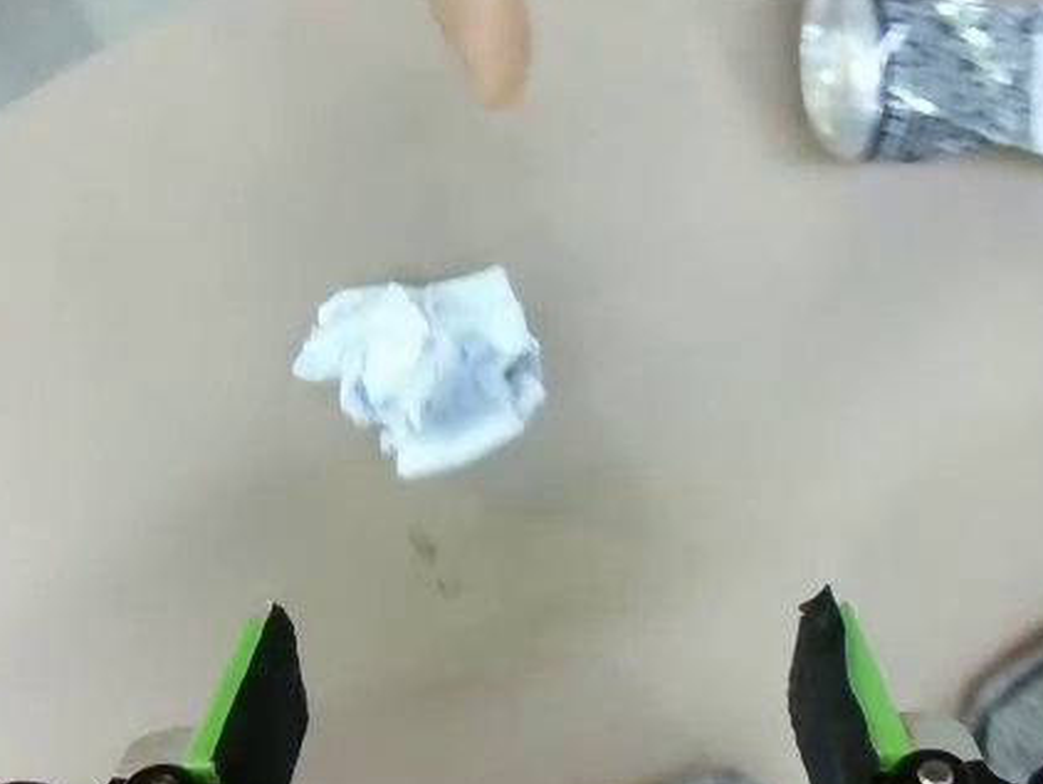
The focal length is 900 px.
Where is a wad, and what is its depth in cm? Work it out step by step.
Position in the image: (423, 372)
Opposite edges: (337, 390), (542, 358)
Size in the image = √((542 − 337)² + (390 − 358)²) = 207 px
Real size ≈ 5.4 cm
Distance = focal length × real size ÷ size in the image = 900 × 5.4 ÷ 207 = 23.5 cm
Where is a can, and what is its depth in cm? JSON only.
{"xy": [994, 72], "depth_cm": 18.6}
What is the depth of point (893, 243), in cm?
23.9
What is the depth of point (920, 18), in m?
0.182
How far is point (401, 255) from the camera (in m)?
0.243
